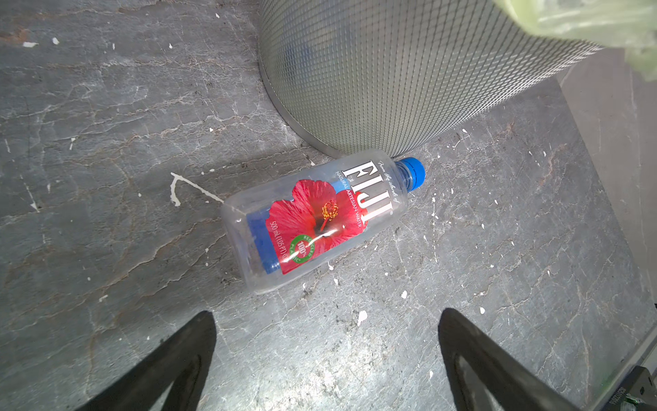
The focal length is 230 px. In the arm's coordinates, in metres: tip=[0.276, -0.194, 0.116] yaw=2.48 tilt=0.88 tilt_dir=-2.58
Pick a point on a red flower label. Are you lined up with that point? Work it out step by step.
Red flower label: at (316, 220)
Going straight down, the gripper lands at: (279, 306)
Offset right in the image ≈ 0.006 m
Offset up in the image ≈ 0.051 m
Image right, in the arm's axes = (cos(yaw), sin(yaw)) = (cos(2.48), sin(2.48)) = (-0.789, 0.614)
Image up, in the arm's axes = (-sin(yaw), cos(yaw)) = (-0.614, -0.789)
Move = offset right × image right + offset up × image up = 0.006 × (-0.789, 0.614) + 0.051 × (-0.614, -0.789) = (-0.036, -0.037) m
New position = tip + move = (0.276, -0.194) + (-0.036, -0.037) = (0.240, -0.231) m
Length of the move = √((-0.036)² + (-0.037)²) = 0.052 m
Lined up (within 0.02 m)? 0.052 ≥ 0.02, so no
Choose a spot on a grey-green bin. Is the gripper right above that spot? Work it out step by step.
Grey-green bin: at (408, 72)
Going straight down, the gripper lands at: (279, 306)
Offset right in the image ≈ 0.042 m
Offset up in the image ≈ 0.125 m
Image right, in the arm's axes = (cos(yaw), sin(yaw)) = (cos(2.48), sin(2.48)) = (-0.789, 0.614)
Image up, in the arm's axes = (-sin(yaw), cos(yaw)) = (-0.614, -0.789)
Move = offset right × image right + offset up × image up = 0.042 × (-0.789, 0.614) + 0.125 × (-0.614, -0.789) = (-0.110, -0.073) m
New position = tip + move = (0.276, -0.194) + (-0.110, -0.073) = (0.166, -0.267) m
Length of the move = √((-0.110)² + (-0.073)²) = 0.132 m
Lined up (within 0.02 m)? 0.132 ≥ 0.02, so no
